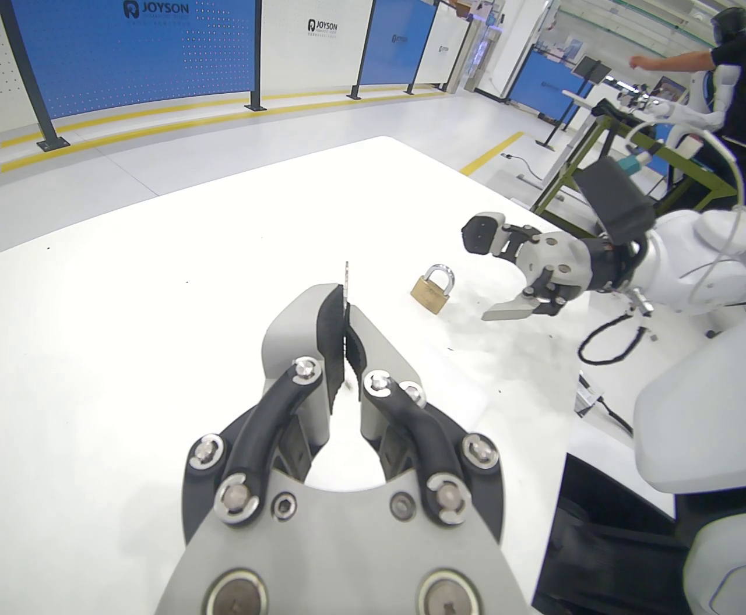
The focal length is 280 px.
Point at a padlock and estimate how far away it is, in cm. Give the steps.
Location: (426, 291)
Endpoints: (420, 276), (448, 295)
Span in pixels = sqrt((448 - 420)**2 + (295 - 276)**2) = 34 px
Actual span ~ 4.2 cm
Distance = focal length * actual span / span in pixels = 280 * 4.2 / 34 = 34.6 cm
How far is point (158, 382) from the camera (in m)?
0.233
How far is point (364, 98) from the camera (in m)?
3.356
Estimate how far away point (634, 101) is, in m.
1.705
